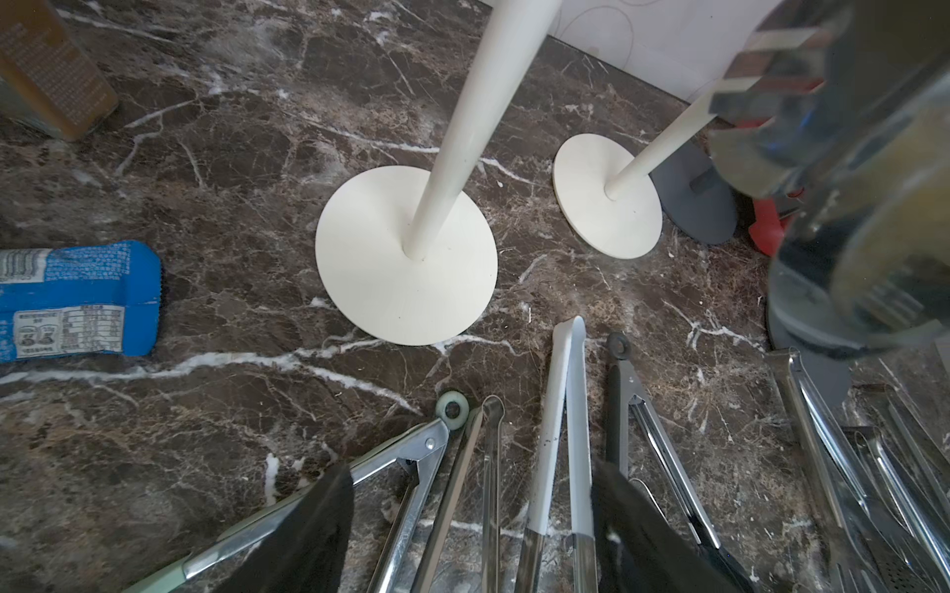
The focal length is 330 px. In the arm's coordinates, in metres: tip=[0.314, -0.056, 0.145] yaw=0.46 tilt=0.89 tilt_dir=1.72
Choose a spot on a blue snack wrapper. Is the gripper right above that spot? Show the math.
Blue snack wrapper: pixel (80, 297)
Going straight down, the gripper lands at: (401, 455)
Error right in the image: about -0.172 m
Error up in the image: about 0.074 m
Image right, in the arm's axes = (cos(yaw), sin(yaw)) = (cos(0.46), sin(0.46)) = (0.896, 0.444)
Image up, in the arm's axes = (-sin(yaw), cos(yaw)) = (-0.444, 0.896)
Move = error right * image right + error up * image up = -0.172 * (0.896, 0.444) + 0.074 * (-0.444, 0.896) = (-0.187, -0.010) m
New position = tip + move = (0.314, -0.056) + (-0.187, -0.010) = (0.127, -0.066) m
Length of the move = sqrt((-0.187)^2 + (-0.010)^2) = 0.187 m
Lined up (within 0.02 m)? 0.187 >= 0.02, so no
